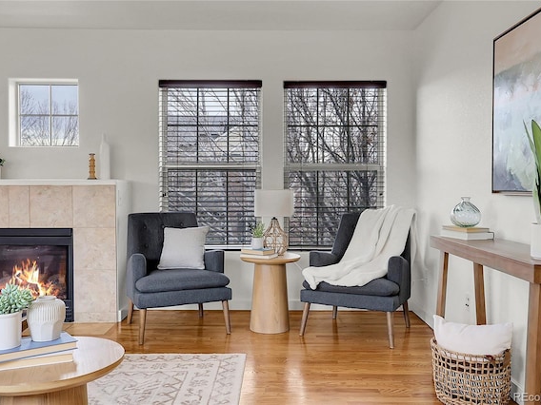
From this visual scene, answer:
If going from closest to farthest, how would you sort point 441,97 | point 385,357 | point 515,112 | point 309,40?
1. point 515,112
2. point 385,357
3. point 441,97
4. point 309,40

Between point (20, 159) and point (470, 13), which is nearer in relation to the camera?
point (470, 13)

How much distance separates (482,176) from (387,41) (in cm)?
198

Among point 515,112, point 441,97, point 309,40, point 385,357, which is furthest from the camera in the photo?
point 309,40

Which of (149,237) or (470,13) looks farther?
(149,237)

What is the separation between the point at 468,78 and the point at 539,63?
940mm

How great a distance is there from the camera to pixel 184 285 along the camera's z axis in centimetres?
379

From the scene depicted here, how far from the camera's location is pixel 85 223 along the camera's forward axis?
14.0 feet

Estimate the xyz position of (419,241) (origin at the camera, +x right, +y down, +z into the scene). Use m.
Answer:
(1.34, 0.36, 4.53)

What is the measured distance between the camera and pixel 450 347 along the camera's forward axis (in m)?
2.63

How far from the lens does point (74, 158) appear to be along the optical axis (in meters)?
4.66

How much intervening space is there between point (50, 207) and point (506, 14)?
369 cm

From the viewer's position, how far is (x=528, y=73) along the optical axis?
8.66 ft

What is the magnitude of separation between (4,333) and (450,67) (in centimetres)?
339

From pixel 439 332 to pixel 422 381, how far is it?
1.46ft

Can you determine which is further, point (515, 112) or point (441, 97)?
point (441, 97)

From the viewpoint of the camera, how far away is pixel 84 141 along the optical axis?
15.3 feet

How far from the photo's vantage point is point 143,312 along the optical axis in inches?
146

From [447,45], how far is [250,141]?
1.89 metres

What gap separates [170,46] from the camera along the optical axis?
4676 millimetres

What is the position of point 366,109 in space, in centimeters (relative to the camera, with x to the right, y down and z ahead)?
(91, -88, 477)

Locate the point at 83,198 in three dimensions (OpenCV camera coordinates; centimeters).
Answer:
(-159, -4, 428)

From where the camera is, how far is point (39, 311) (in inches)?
74.4
